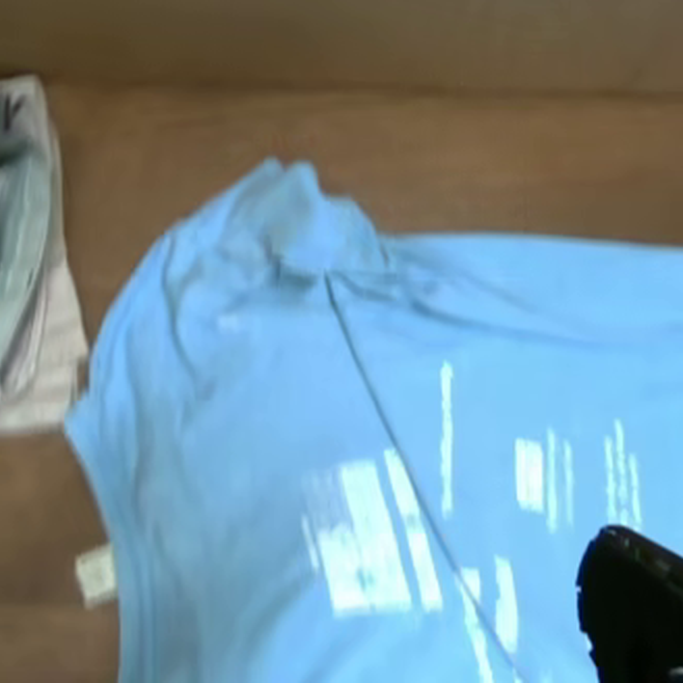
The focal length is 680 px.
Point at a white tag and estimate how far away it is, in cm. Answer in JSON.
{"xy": [94, 565], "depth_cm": 42.8}
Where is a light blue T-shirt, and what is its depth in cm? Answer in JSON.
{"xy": [380, 412], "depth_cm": 46.6}
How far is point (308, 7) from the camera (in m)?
0.431
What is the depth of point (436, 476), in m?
0.455
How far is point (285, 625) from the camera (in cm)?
42.5
